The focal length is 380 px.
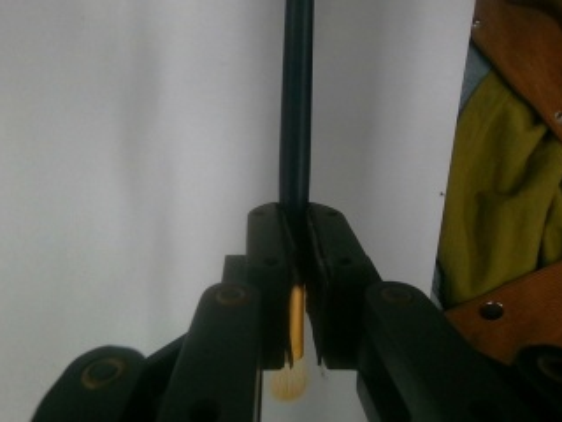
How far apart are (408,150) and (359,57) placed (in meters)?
0.05

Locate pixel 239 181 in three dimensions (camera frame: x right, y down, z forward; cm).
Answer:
(-1.9, -1.3, 17.2)

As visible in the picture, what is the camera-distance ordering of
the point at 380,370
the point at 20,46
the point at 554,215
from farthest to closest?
the point at 554,215, the point at 20,46, the point at 380,370

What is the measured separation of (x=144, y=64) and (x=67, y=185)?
61 millimetres

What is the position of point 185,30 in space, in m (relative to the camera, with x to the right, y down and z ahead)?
(-0.042, -0.079, 0.165)

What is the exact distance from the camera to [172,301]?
166mm

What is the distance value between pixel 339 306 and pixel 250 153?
0.355 ft

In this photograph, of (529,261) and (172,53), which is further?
(529,261)

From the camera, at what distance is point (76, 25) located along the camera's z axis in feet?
0.51

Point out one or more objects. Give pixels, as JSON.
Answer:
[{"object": "dark shaft", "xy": [297, 106]}]

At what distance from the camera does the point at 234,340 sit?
6.0 cm

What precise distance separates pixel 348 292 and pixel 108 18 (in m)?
0.15

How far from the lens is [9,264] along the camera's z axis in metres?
0.15

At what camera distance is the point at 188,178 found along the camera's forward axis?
6.55 inches

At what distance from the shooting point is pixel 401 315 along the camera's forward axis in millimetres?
67

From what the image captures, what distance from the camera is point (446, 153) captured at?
0.20 metres

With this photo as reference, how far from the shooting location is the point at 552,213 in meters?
0.24
